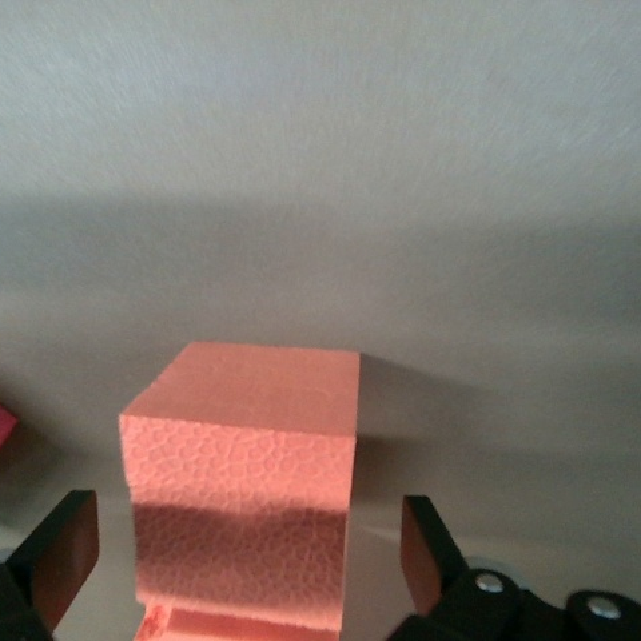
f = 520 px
Question: How far is the orange block at (242, 488) from the end effector fingertips (centimetres)? Format: JSON
Answer: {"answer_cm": 4.2}

